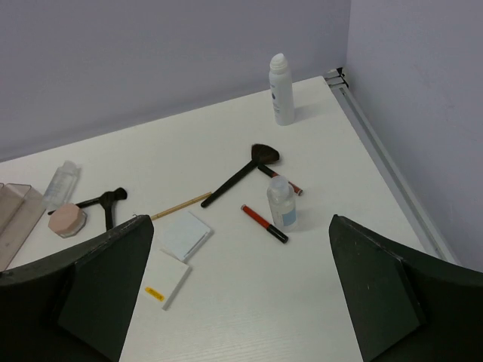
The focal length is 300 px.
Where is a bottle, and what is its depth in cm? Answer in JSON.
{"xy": [279, 75], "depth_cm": 55.8}
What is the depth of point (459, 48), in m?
0.370
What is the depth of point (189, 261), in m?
0.505
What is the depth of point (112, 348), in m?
0.105
